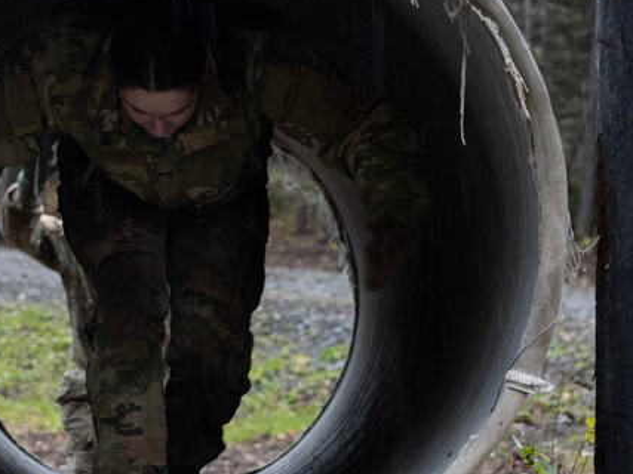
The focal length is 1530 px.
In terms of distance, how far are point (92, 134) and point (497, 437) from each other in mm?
1745

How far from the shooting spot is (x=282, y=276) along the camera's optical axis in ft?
63.3

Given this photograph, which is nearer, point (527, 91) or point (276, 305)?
point (527, 91)

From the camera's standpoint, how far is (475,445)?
321 centimetres

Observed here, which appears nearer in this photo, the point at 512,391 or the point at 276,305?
the point at 512,391

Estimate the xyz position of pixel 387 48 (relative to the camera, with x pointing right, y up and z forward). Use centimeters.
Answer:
(22, 58, 473)

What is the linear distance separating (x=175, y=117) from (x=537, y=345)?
153cm

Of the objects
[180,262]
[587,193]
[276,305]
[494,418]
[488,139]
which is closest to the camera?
[494,418]

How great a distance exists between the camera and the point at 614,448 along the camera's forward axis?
3.77m

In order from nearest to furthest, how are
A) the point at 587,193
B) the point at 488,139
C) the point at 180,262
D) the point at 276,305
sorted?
the point at 488,139 → the point at 180,262 → the point at 276,305 → the point at 587,193

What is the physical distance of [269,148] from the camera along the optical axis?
508 cm

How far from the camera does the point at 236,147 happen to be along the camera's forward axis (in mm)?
4579

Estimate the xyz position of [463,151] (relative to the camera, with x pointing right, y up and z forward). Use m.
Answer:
(0.41, 0.24, 4.39)

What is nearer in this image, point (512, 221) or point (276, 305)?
point (512, 221)

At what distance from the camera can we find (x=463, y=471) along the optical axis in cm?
315

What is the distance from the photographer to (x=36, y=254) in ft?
23.4

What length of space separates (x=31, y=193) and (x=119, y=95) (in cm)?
260

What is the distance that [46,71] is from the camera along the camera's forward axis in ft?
14.4

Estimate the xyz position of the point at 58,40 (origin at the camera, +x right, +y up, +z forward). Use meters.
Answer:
(-0.76, 0.58, 4.45)

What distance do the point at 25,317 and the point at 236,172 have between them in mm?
10401

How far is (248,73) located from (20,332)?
987cm

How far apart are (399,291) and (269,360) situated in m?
7.92

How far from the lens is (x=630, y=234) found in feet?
12.1
